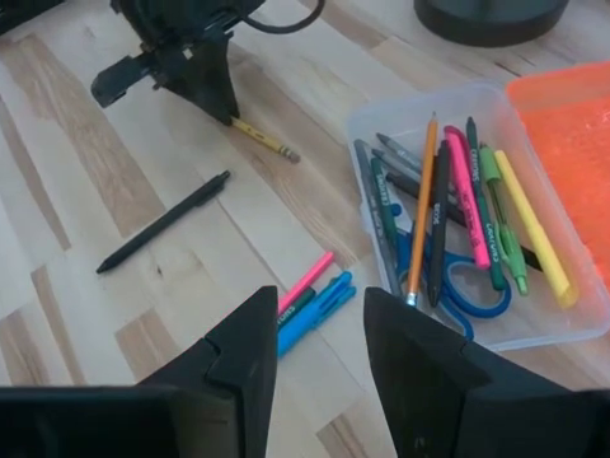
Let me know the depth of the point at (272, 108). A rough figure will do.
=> 42 centimeters
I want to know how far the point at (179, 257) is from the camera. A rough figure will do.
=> 35 centimeters
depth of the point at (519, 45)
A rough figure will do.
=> 42 centimeters
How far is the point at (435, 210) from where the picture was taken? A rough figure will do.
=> 32 centimeters
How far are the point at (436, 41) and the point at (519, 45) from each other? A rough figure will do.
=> 8 centimeters
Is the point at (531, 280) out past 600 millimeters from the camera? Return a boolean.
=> False
